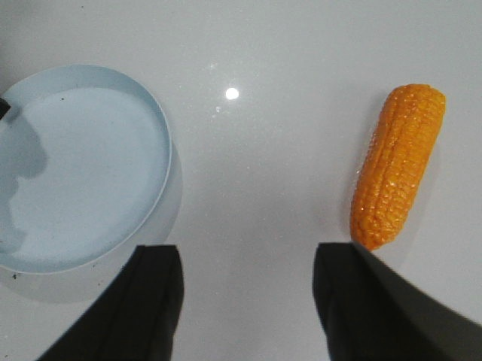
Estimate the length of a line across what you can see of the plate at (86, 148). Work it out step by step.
Real size ~ 17.6 cm
Edge pixels: (85, 65), (85, 262)
Apparent size = 262 - 65 = 197 px
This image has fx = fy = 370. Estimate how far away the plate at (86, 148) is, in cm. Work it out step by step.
Depth = focal length * real size / apparent size = 370 * 17.6 / 197 = 33.1 cm
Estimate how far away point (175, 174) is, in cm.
31.7
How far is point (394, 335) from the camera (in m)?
0.077
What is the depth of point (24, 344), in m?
0.282
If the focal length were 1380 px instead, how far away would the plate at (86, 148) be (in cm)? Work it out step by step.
Depth = focal length * real size / apparent size = 1380 * 17.6 / 197 = 123.3 cm
